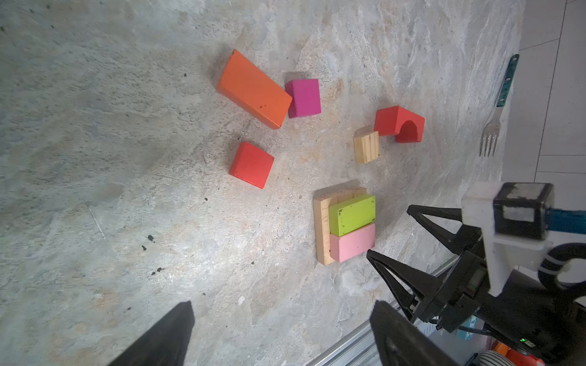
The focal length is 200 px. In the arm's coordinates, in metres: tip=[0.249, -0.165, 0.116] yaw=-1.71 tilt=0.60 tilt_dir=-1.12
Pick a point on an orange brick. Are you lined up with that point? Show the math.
Orange brick: pixel (253, 88)
Spot straight below the gripper: (220, 238)
Gap right in the picture ~ 0.027 m
Gap up in the picture ~ 0.121 m
Picture right, in the arm's axes = (cos(yaw), sin(yaw)) = (cos(-1.71), sin(-1.71)) = (-0.139, -0.990)
Picture up, in the arm's axes = (-sin(yaw), cos(yaw)) = (0.990, -0.139)
Move = gap right * picture right + gap up * picture up = 0.027 * (-0.139, -0.990) + 0.121 * (0.990, -0.139) = (0.116, -0.044) m
Target = tip + move = (0.249, -0.165) + (0.116, -0.044) = (0.365, -0.209) m
Distance to move = sqrt(0.116**2 + (-0.044)**2) = 0.124 m
Lined up (within 0.02 m)? 0.124 >= 0.02, so no
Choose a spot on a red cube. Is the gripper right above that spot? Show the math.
Red cube: pixel (251, 164)
Spot straight below the gripper: (220, 238)
Gap right in the picture ~ 0.025 m
Gap up in the picture ~ 0.063 m
Picture right, in the arm's axes = (cos(yaw), sin(yaw)) = (cos(-1.71), sin(-1.71)) = (-0.139, -0.990)
Picture up, in the arm's axes = (-sin(yaw), cos(yaw)) = (0.990, -0.139)
Move = gap right * picture right + gap up * picture up = 0.025 * (-0.139, -0.990) + 0.063 * (0.990, -0.139) = (0.059, -0.034) m
Target = tip + move = (0.249, -0.165) + (0.059, -0.034) = (0.308, -0.199) m
Distance to move = sqrt(0.059**2 + (-0.034)**2) = 0.068 m
Lined up (within 0.02 m)? 0.068 >= 0.02, so no
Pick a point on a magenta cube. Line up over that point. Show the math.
Magenta cube: pixel (304, 98)
Spot straight below the gripper: (220, 238)
Gap right in the picture ~ 0.078 m
Gap up in the picture ~ 0.121 m
Picture right, in the arm's axes = (cos(yaw), sin(yaw)) = (cos(-1.71), sin(-1.71)) = (-0.139, -0.990)
Picture up, in the arm's axes = (-sin(yaw), cos(yaw)) = (0.990, -0.139)
Move = gap right * picture right + gap up * picture up = 0.078 * (-0.139, -0.990) + 0.121 * (0.990, -0.139) = (0.109, -0.094) m
Target = tip + move = (0.249, -0.165) + (0.109, -0.094) = (0.358, -0.259) m
Distance to move = sqrt(0.109**2 + (-0.094)**2) = 0.144 m
Already lined up (within 0.02 m)? 0.144 >= 0.02, so no
